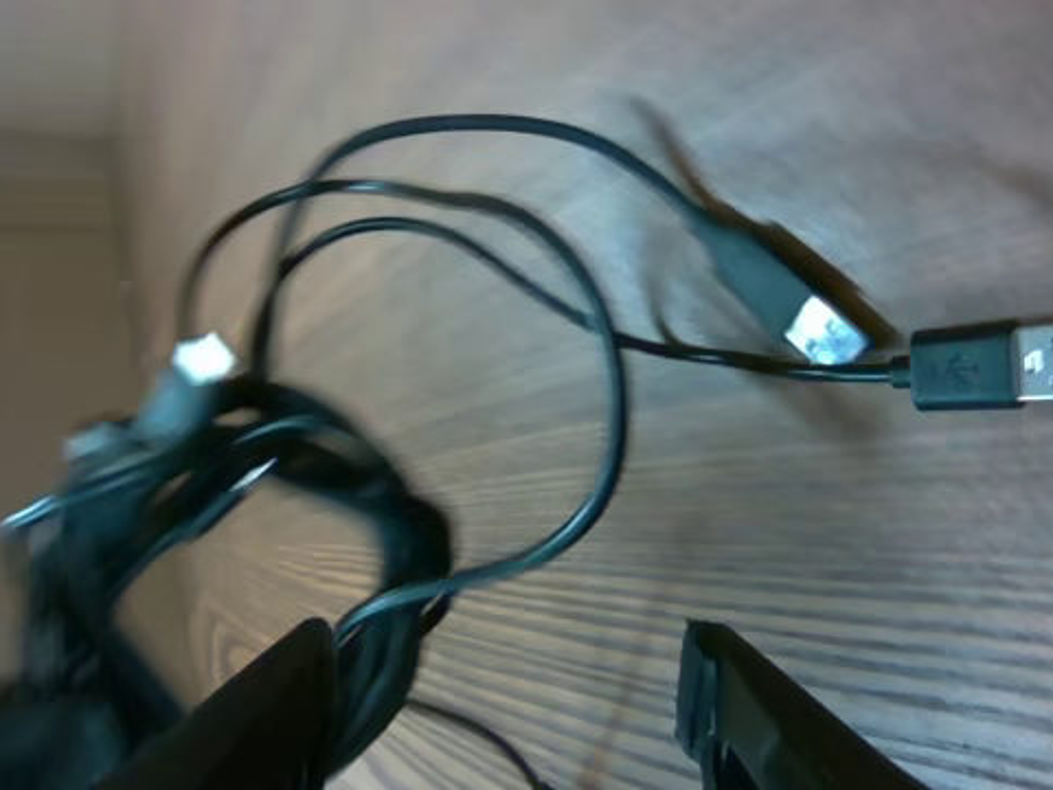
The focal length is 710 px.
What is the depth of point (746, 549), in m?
0.17
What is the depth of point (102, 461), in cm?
14.4
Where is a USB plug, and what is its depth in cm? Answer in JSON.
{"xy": [990, 365], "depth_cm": 11.6}
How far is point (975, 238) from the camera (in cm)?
12.4
